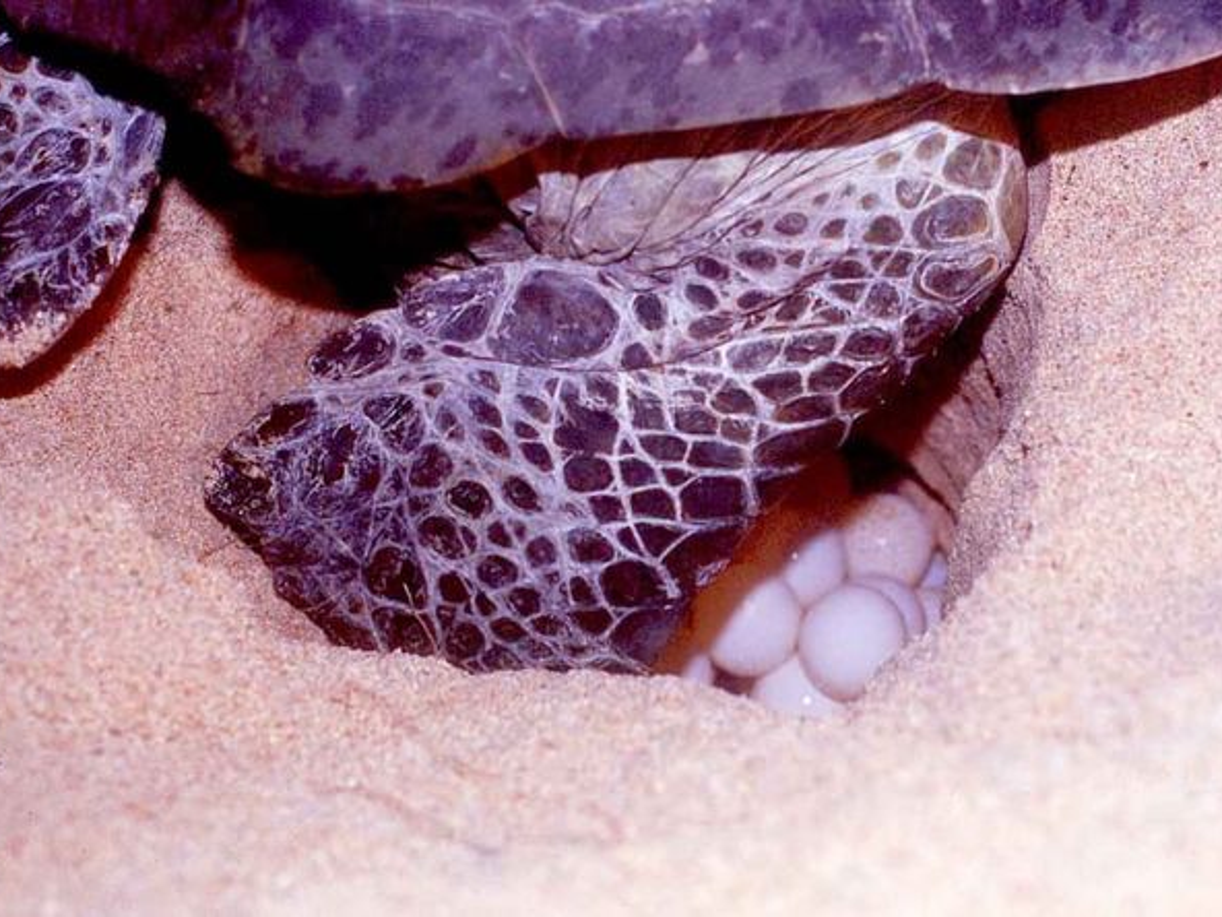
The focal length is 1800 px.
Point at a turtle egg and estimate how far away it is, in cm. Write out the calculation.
Position in the image: (849, 639)
Endpoints: (818, 686), (880, 593)
Apparent size = sqrt((880 - 818)^2 + (686 - 593)^2) = 112 px
Real size: about 4.5 cm
Distance = focal length * real size / apparent size = 1800 * 4.5 / 112 = 72.3 cm
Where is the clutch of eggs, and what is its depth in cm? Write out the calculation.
Position in the image: (816, 597)
Endpoints: (694, 680), (934, 509)
Apparent size = sqrt((934 - 694)^2 + (680 - 509)^2) = 295 px
Real size: about 12.0 cm
Distance = focal length * real size / apparent size = 1800 * 12.0 / 295 = 73.2 cm
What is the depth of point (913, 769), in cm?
49.5
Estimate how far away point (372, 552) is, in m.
0.599
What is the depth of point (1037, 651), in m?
0.513
